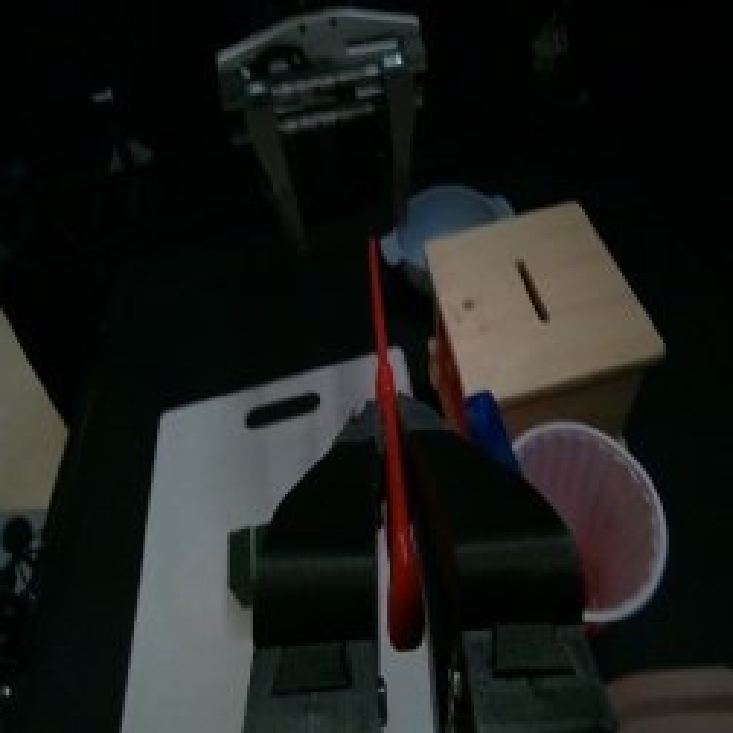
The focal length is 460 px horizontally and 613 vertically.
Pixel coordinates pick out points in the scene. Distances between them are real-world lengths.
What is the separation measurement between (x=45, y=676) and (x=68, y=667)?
0.068ft

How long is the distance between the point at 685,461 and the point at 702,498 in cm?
2.9

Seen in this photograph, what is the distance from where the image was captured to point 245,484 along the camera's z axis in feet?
1.545

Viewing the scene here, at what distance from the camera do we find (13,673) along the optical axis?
15.71 inches

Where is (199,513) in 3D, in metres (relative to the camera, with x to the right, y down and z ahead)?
(-0.169, 0.111, 0.460)

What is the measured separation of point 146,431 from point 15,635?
0.599 ft

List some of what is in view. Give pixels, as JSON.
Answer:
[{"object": "knife", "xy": [388, 402]}]

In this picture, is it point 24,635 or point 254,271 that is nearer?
point 24,635

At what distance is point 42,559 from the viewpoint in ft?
1.489

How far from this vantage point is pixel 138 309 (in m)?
0.654

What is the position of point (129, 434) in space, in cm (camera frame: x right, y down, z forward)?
(-27.6, 5.9, 53.0)

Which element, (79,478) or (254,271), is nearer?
(79,478)

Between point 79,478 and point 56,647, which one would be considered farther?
point 79,478

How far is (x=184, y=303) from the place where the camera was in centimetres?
64.4

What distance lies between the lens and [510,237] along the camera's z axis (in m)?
0.424

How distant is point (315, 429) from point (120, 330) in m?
0.333

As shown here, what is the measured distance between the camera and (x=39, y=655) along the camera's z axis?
1.329ft

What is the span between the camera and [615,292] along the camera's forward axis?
0.369 m
